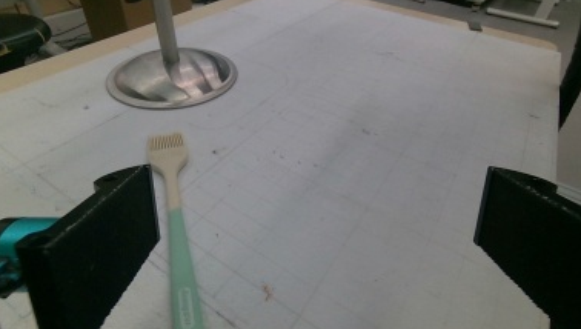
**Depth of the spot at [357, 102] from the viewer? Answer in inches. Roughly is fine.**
The spot at [357, 102] sits about 15 inches away.

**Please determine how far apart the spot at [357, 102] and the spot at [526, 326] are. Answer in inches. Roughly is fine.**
Looks like 10 inches.

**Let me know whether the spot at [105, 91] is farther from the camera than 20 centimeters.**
yes

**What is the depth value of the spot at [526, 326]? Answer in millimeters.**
Roughly 197 millimeters from the viewpoint.

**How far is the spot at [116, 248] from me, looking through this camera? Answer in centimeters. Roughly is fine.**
The spot at [116, 248] sits about 7 centimeters away.

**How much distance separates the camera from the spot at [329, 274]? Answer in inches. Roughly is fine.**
I'd estimate 8 inches.

